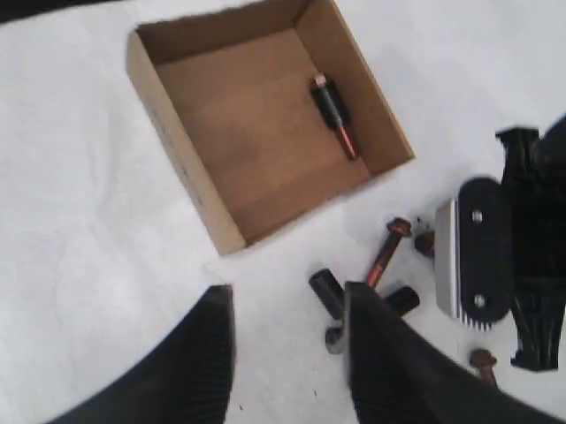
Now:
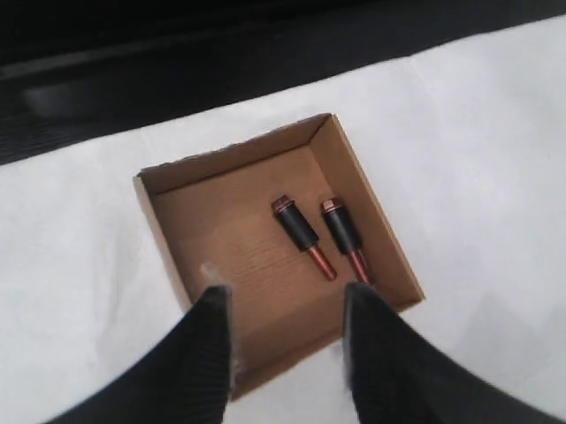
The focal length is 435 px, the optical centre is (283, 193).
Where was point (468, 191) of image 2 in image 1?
[442, 79]
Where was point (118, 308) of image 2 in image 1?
[117, 175]
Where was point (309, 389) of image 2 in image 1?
[306, 252]
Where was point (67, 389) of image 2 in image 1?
[71, 251]
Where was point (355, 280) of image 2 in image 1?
[345, 156]
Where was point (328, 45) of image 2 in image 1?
out of view
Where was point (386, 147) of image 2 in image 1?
[368, 35]
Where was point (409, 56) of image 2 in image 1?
out of view
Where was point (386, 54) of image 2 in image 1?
out of view
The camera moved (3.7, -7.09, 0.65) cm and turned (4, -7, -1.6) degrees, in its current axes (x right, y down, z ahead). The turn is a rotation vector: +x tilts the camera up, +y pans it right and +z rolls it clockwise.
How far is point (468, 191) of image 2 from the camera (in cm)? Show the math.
Same point in image 1: (442, 79)
Lens distortion: small
Corrected for the turn = (442, 79) rotated by (-4, 7, 1.6) degrees = (505, 111)
Parallax in y = 111 − 191 = -80 px
Pixels from centre = 111 − 193 = -82 px
Depth = (focal length × move down − pixels from centre × move ahead) / parallax = (435 × (-7.09) − (-82) × 0.65) / (-80) = (-3084.15 − (-53.3)) / (-80) = -3030.85 / (-80) = 37.9 cm
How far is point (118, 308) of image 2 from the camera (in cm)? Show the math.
Same point in image 1: (117, 175)
Lens distortion: small
Corrected for the turn = (117, 175) rotated by (-4, 7, 1.6) degrees = (176, 202)
Parallax in y = 202 − 308 = -106 px
Pixels from centre = 202 − 193 = 9 px
Depth = (focal length × move down − pixels from centre × move ahead) / parallax = (435 × (-7.09) − 9 × 0.65) / (-106) = (-3084.15 − 5.85) / (-106) = -3090 / (-106) = 29.2 cm
